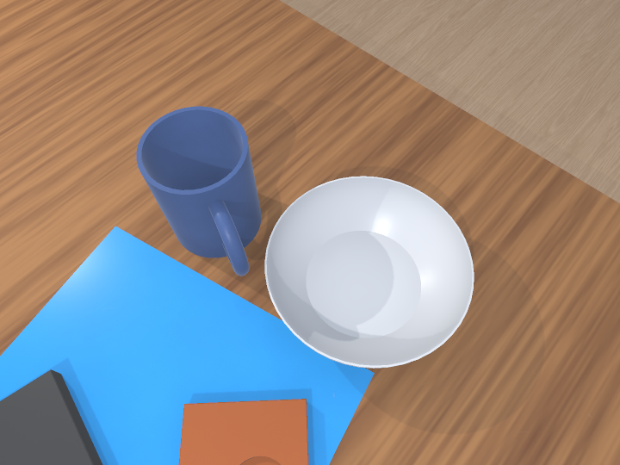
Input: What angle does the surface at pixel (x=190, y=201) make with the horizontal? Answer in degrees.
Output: 90°
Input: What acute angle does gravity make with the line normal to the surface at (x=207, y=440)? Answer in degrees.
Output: 0°
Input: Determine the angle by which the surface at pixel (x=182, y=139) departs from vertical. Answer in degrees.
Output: 0°
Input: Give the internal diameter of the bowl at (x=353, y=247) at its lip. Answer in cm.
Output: 12.9 centimeters
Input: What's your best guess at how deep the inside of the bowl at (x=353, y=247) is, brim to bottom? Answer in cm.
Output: 3.3 centimeters
